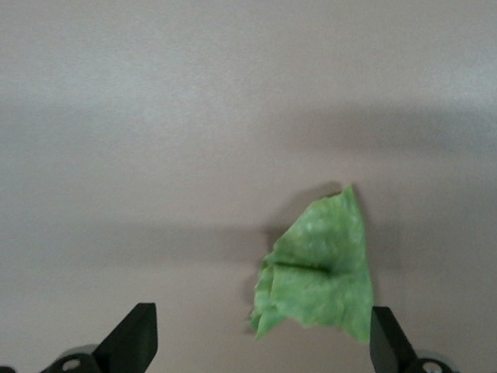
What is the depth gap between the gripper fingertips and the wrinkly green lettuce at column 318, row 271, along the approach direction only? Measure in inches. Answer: The approach-axis offset between the TCP and the wrinkly green lettuce at column 318, row 271 is 3.8 in.
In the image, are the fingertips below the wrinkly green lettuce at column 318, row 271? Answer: Yes.
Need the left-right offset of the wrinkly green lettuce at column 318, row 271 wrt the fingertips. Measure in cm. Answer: Measured sideways from the fingers, the position of the wrinkly green lettuce at column 318, row 271 is 3.2 cm right.
